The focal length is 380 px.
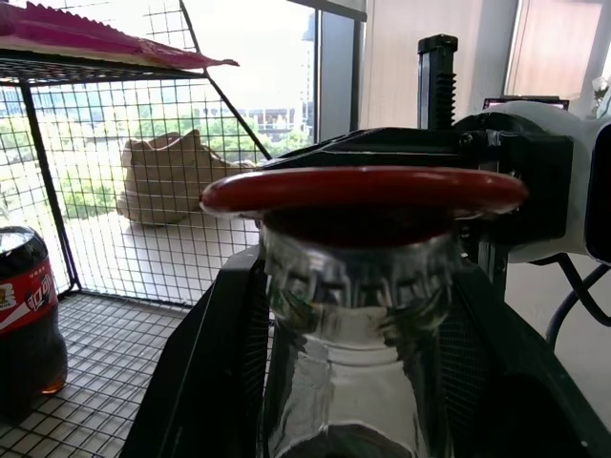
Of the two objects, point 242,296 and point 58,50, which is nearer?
point 242,296

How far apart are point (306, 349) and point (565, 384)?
0.142 feet

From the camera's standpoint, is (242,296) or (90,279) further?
(90,279)

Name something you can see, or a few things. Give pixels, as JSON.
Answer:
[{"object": "crimped metal cap", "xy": [356, 271]}]

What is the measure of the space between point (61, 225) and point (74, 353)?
0.13 m

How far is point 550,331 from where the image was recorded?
9.27 inches

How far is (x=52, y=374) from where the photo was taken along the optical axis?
9.55 inches

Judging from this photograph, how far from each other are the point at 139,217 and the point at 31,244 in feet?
1.08

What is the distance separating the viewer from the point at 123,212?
545mm

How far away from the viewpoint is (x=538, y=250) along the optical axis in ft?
0.46

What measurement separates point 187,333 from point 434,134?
9.0cm

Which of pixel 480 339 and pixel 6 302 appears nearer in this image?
pixel 480 339

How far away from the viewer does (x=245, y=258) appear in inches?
3.16

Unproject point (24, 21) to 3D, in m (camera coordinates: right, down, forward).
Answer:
(-0.107, -0.079, 0.141)

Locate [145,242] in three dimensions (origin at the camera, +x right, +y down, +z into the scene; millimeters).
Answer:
(-217, 18, 503)

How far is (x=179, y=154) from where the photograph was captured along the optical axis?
21.62 inches

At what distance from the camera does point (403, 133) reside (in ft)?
0.36

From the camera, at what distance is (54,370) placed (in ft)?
0.80
